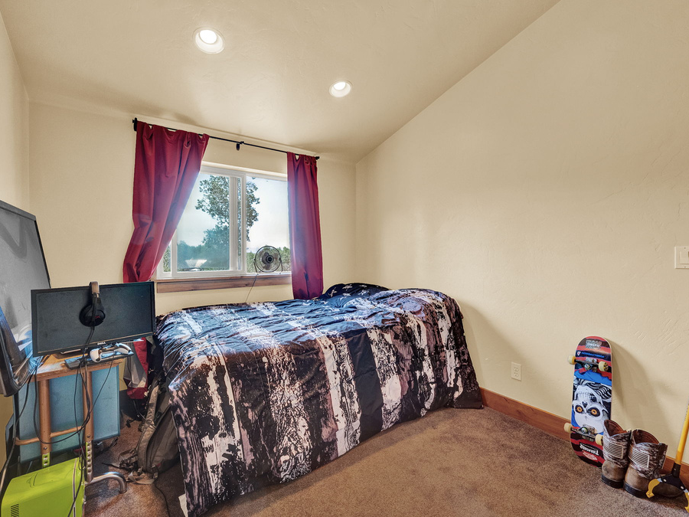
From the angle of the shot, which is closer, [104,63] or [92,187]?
[104,63]

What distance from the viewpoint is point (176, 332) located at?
187cm

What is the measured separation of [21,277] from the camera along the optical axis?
54.0 inches

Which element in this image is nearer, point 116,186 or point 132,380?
point 132,380

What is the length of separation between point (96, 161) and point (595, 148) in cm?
341

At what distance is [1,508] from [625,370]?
2953 millimetres

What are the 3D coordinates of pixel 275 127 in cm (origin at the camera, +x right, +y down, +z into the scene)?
(-65, -120, 279)

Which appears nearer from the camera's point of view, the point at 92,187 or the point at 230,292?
the point at 92,187

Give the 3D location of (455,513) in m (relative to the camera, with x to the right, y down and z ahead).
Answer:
(0.49, 1.14, 1.40)

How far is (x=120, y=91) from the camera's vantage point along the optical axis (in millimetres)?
2098

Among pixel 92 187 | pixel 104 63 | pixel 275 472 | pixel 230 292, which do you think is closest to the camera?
pixel 275 472

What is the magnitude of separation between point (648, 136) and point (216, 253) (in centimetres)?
315

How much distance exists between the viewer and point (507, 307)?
2333 mm

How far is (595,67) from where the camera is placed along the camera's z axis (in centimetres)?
190

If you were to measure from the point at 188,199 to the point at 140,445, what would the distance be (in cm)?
187

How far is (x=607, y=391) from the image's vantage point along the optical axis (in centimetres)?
181

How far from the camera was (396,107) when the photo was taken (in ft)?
9.28

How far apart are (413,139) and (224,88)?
176 cm

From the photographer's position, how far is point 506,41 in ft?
7.56

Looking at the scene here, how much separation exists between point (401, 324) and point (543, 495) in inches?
43.2

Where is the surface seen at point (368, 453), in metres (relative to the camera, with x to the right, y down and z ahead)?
(0.13, 1.14, 1.81)

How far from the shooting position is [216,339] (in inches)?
67.8

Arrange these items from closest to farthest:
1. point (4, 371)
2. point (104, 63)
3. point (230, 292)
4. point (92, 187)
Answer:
1. point (4, 371)
2. point (104, 63)
3. point (92, 187)
4. point (230, 292)
